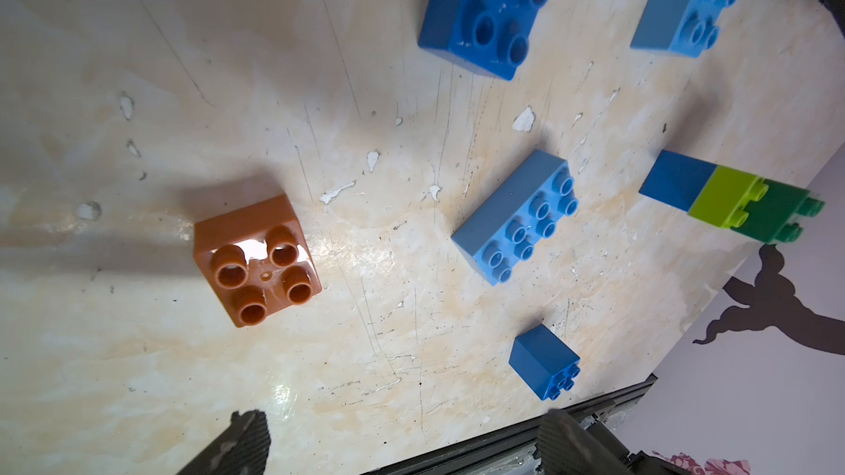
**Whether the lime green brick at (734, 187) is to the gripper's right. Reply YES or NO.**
YES

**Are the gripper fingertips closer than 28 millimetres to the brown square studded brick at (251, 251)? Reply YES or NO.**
NO

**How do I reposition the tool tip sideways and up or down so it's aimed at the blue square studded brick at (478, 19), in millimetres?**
right by 23; up by 104

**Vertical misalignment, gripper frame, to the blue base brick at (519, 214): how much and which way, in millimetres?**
up by 35

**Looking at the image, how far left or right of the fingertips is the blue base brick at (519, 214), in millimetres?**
right by 58

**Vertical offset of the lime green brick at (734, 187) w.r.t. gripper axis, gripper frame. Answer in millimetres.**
up by 37

